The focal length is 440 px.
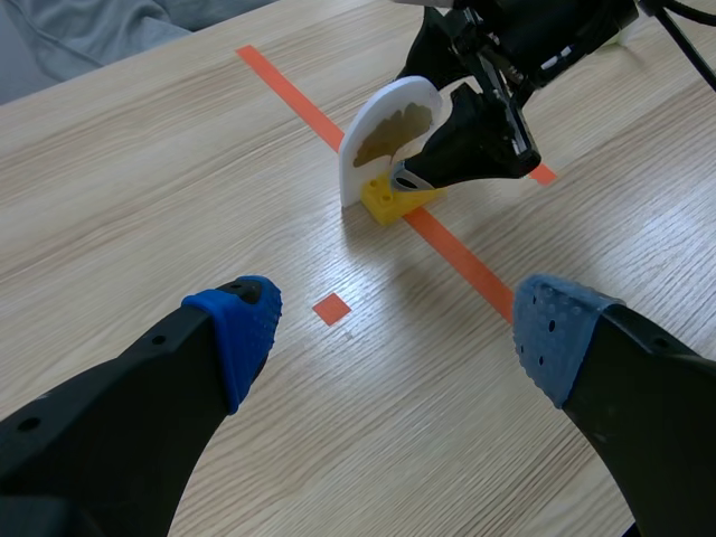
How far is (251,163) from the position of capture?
37.3 cm

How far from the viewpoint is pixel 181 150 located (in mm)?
384

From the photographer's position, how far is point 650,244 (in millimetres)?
323

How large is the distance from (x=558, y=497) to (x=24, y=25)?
75.9 centimetres

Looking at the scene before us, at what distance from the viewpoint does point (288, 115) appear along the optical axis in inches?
15.80

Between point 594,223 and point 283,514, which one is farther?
point 594,223

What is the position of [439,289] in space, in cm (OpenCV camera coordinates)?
(5.4, 0.9, 30.9)

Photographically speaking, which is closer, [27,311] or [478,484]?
[478,484]

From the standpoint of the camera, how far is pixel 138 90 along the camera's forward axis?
426mm

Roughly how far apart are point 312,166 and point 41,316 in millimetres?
230

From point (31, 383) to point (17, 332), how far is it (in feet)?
0.14

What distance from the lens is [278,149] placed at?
381 millimetres

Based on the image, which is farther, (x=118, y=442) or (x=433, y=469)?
(x=433, y=469)

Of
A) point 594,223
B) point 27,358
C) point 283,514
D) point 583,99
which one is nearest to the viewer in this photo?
point 283,514

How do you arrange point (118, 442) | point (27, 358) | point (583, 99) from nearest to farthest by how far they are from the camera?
point (118, 442)
point (27, 358)
point (583, 99)

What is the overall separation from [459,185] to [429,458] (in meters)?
0.21

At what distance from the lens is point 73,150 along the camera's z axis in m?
0.39

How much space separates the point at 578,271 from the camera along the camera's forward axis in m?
0.31

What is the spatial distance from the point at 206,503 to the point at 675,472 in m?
0.24

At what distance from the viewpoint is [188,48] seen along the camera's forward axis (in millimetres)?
457

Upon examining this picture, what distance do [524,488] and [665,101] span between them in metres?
0.37

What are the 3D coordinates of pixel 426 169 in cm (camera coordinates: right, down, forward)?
(4.0, -6.6, 27.0)

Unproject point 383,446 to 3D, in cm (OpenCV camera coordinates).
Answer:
(1.3, 10.0, 25.9)
